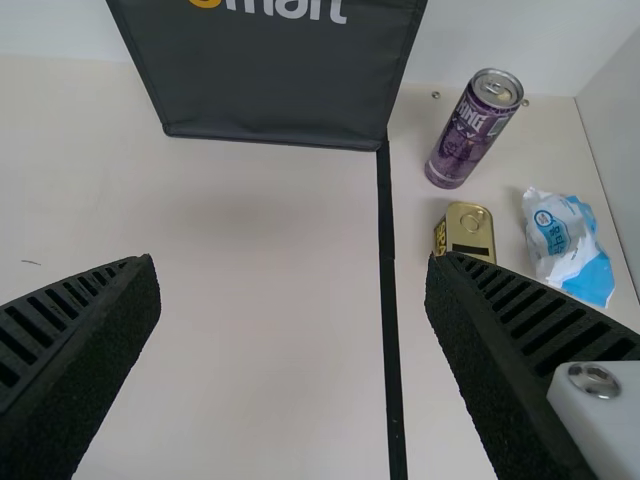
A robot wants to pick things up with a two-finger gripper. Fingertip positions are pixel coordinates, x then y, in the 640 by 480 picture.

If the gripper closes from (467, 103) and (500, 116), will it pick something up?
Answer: No

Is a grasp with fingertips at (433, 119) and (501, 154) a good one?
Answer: No

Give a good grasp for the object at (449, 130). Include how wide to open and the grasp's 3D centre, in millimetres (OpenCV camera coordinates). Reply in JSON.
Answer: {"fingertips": [[451, 93], [517, 126]], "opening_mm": 79, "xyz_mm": [177, -141, 423]}

